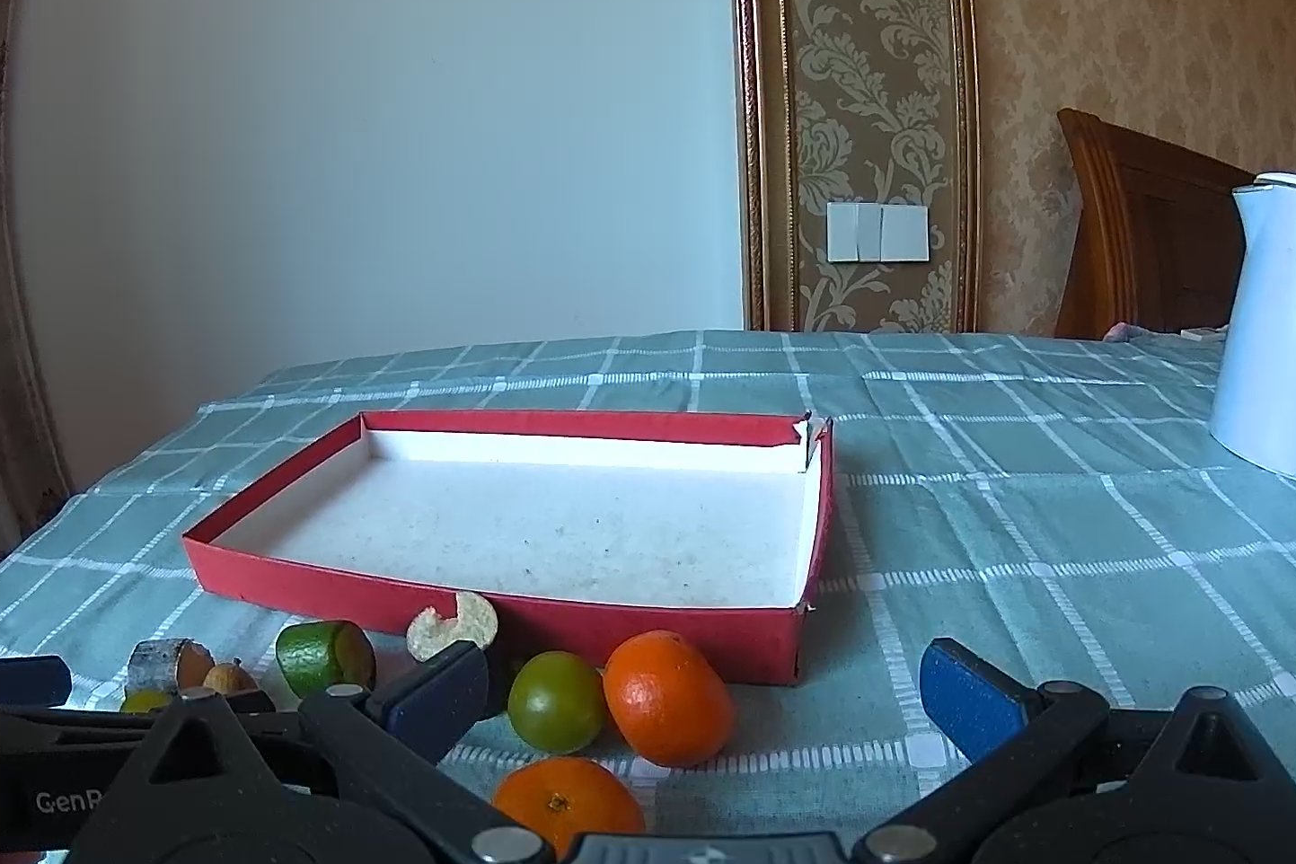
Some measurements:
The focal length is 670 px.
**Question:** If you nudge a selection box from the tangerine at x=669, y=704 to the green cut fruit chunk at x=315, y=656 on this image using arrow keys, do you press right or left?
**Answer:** left

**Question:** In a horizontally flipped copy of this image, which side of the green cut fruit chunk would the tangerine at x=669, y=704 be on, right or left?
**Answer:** left

